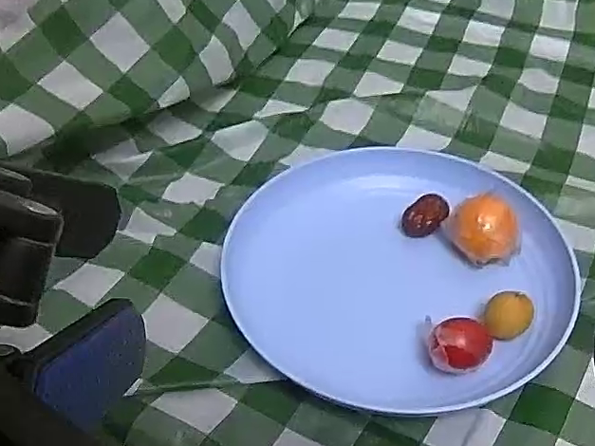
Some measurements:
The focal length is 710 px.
With a close-up lens at one fixed working distance, which of the plastic-wrapped orange located at (484, 229) or the blue plate located at (331, 293) would take less scanning to image completely? Answer: The plastic-wrapped orange
If the robot must push one through a tight opening, which is the riskier choice, the blue plate located at (331, 293) or the plastic-wrapped orange located at (484, 229)? Answer: The blue plate
Which half of the picture (left or right) would you mask so that the small red fruit located at (458, 344) stays visible? Answer: Left
